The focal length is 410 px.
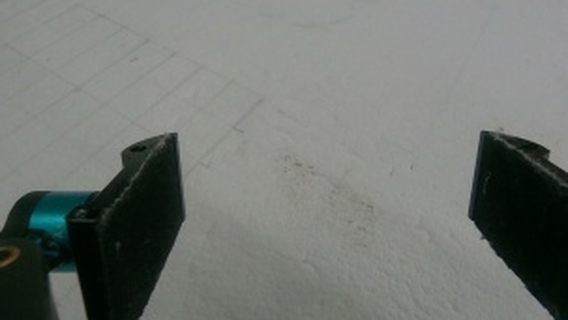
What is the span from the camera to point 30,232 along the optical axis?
2.82 inches

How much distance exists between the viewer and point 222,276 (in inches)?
5.69

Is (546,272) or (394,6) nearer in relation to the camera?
(546,272)

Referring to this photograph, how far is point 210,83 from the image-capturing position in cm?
20.3

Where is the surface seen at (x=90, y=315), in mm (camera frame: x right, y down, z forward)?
(-32, 26, 69)

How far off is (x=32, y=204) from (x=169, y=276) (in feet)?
0.250

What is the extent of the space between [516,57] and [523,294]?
0.467 feet

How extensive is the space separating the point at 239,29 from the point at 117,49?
68 millimetres

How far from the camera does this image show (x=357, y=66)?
0.216 m

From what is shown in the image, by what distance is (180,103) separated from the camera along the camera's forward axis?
0.194m

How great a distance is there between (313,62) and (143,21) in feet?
0.336

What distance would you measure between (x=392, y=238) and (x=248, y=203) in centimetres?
5.7

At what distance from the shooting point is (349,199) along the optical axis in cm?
16.6

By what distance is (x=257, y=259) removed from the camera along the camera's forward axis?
14.9 cm

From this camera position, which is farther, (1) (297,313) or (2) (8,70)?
(2) (8,70)

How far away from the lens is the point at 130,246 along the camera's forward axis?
2.95 inches

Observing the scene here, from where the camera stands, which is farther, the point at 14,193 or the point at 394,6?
the point at 394,6

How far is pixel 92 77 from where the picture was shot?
0.663 ft

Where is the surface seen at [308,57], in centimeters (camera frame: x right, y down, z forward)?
(1.3, -5.6, 21.9)

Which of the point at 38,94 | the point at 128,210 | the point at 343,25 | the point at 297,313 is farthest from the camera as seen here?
the point at 343,25

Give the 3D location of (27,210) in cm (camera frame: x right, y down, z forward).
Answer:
(-4.7, 0.9, 7.4)

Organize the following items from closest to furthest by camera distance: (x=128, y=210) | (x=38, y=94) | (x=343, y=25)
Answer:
(x=128, y=210)
(x=38, y=94)
(x=343, y=25)
